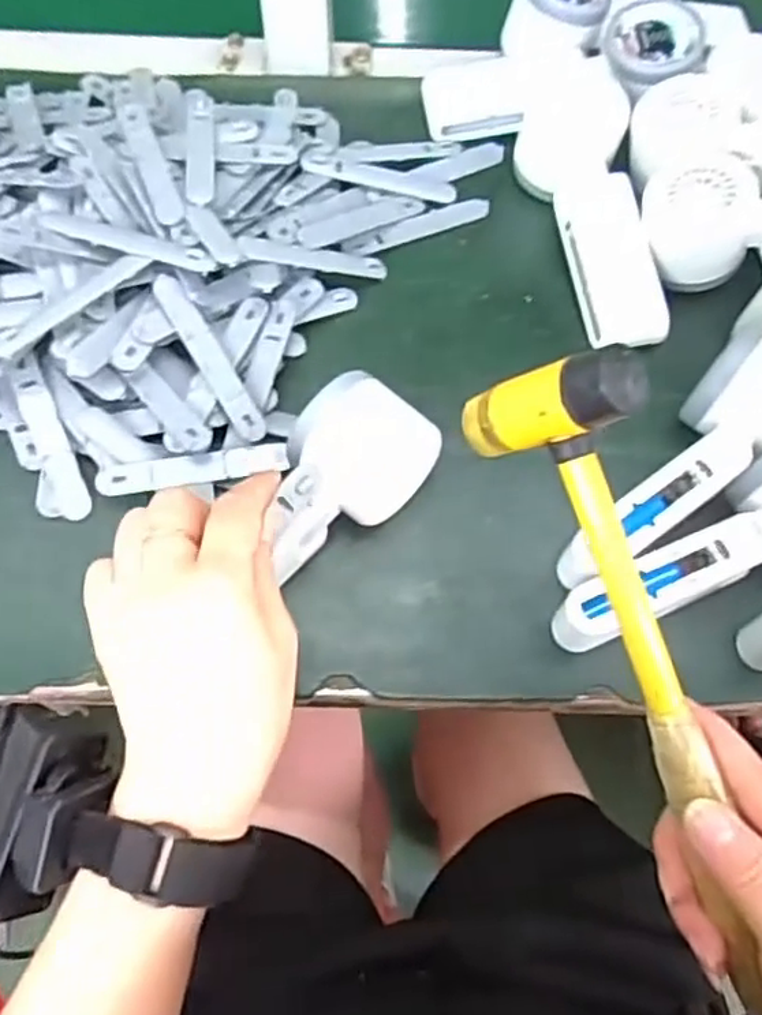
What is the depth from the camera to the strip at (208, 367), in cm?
40.2
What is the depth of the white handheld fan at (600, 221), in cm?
46.7
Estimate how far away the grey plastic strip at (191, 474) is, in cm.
39.8
